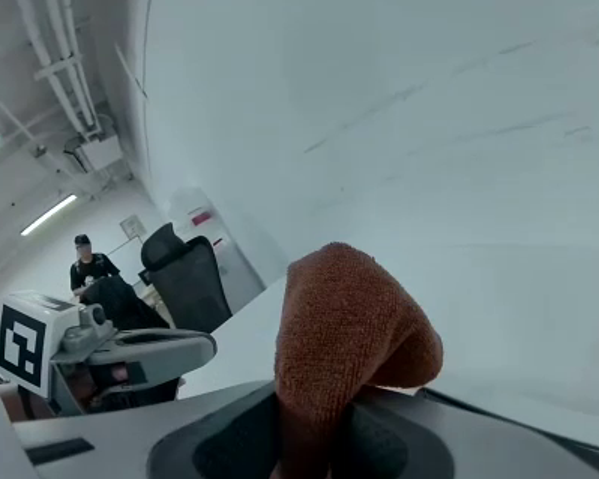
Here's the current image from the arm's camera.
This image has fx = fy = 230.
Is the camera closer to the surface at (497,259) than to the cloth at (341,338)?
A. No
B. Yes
A
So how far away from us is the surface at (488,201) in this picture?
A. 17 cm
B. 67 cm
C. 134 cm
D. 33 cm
D
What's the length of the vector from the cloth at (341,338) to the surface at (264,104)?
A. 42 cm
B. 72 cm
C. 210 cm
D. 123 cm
B
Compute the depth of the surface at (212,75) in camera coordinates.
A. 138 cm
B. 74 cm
B
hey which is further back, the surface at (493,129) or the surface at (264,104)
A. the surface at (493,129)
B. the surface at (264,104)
B
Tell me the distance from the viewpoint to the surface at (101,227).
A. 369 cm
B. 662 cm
A
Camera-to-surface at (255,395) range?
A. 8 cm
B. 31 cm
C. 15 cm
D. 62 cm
A
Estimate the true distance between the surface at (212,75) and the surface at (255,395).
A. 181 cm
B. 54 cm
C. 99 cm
C
